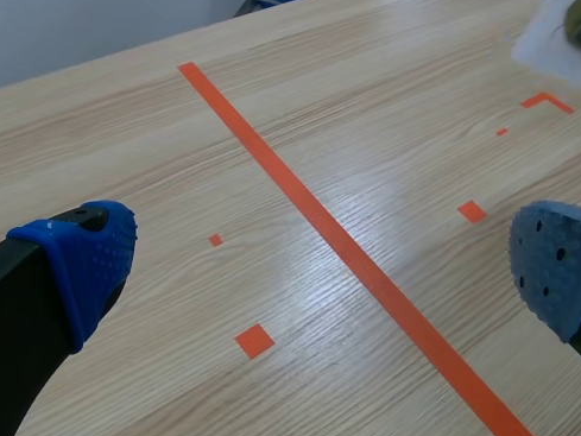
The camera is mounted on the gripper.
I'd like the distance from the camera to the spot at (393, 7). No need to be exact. about 61 centimeters
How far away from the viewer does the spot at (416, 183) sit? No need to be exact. about 41 centimeters
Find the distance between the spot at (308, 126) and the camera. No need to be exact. about 46 centimeters
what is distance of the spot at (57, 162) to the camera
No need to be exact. about 41 centimeters
